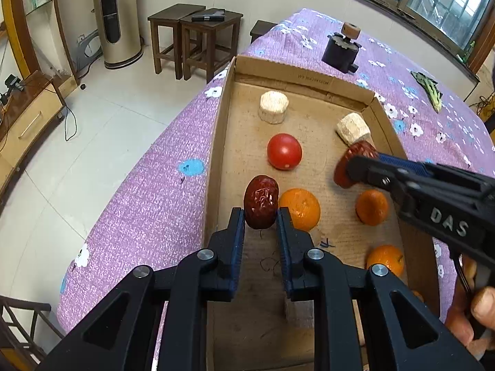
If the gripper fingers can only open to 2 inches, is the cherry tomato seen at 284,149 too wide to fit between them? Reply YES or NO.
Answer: NO
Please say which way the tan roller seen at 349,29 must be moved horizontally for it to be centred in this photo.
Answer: Left
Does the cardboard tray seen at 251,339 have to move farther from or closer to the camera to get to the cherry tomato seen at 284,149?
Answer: Farther
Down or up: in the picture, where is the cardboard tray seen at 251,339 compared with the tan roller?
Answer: Down
